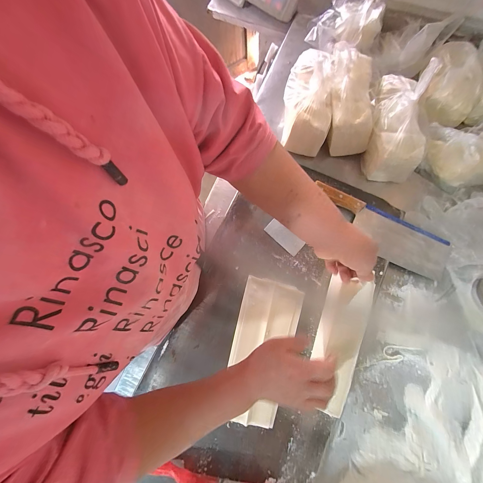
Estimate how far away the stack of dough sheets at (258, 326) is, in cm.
43.1
